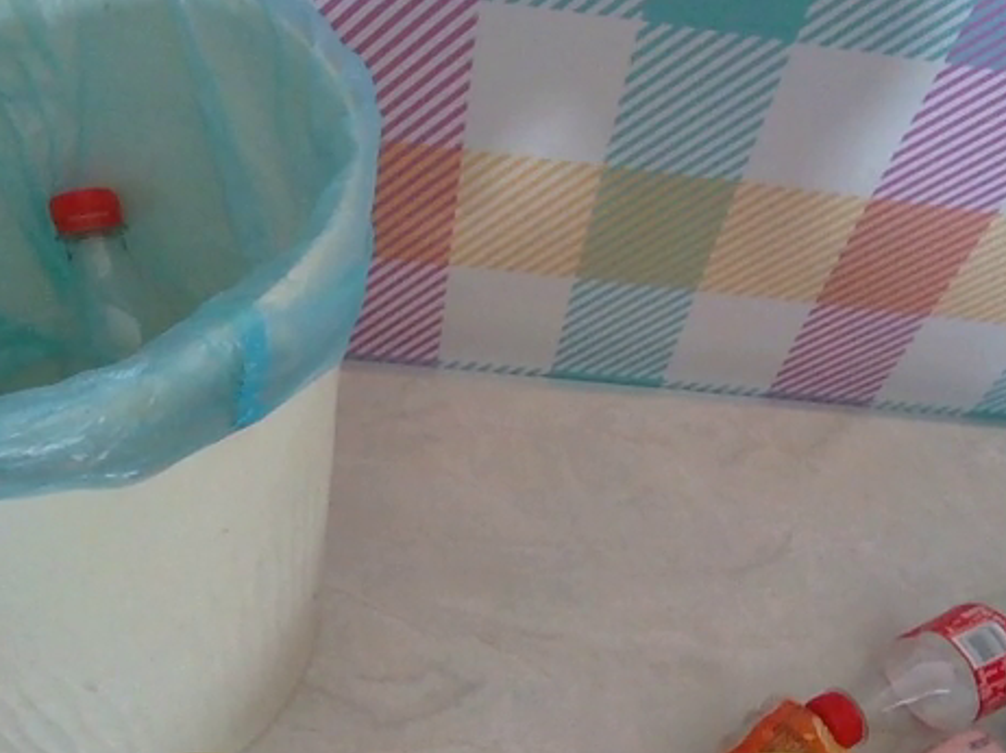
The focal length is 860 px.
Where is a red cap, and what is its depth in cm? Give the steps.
Location: (86, 207)
Endpoints: (51, 213), (123, 213)
Size in pixels = 123 - 51 = 72 px
True size ~ 3.0 cm
Distance from the camera = focal length * true size / size in pixels = 860 * 3.0 / 72 = 35.8 cm
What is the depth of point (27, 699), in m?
0.291
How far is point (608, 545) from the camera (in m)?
0.553
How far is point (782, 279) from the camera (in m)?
0.595
